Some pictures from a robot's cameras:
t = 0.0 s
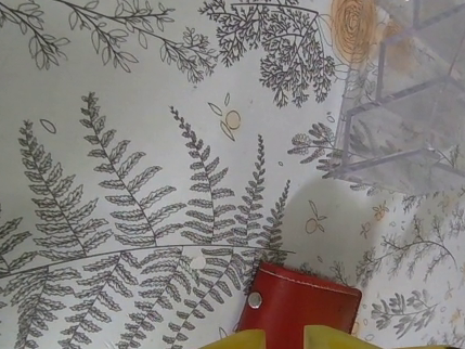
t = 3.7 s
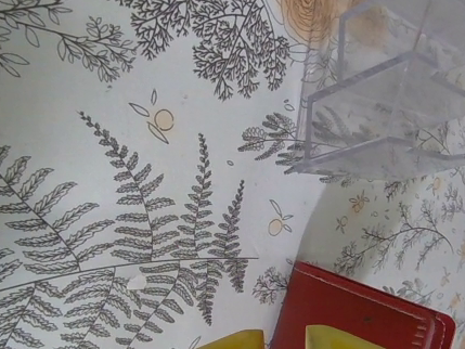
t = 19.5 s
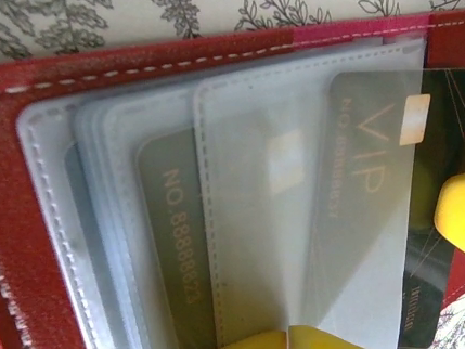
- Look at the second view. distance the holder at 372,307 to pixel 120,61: 130 mm
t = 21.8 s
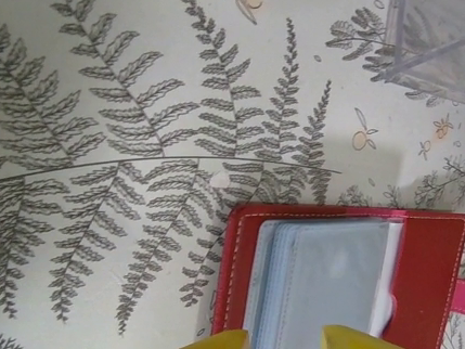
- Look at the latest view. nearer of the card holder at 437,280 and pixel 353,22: pixel 353,22
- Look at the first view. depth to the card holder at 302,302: 182 mm
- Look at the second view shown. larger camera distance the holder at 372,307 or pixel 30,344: the holder at 372,307
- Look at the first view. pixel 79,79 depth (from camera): 132 mm
